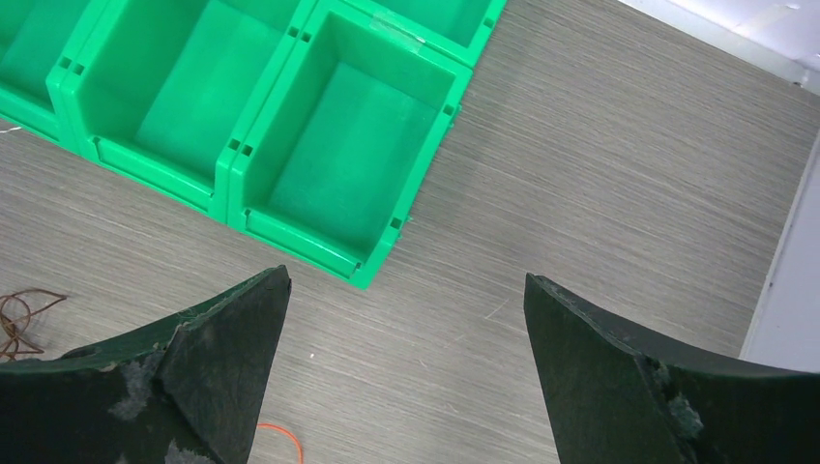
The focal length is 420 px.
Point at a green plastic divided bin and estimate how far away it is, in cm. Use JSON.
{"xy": [360, 110], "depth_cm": 36.9}
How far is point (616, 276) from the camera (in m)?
0.385
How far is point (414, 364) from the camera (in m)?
0.366
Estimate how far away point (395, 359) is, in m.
0.365
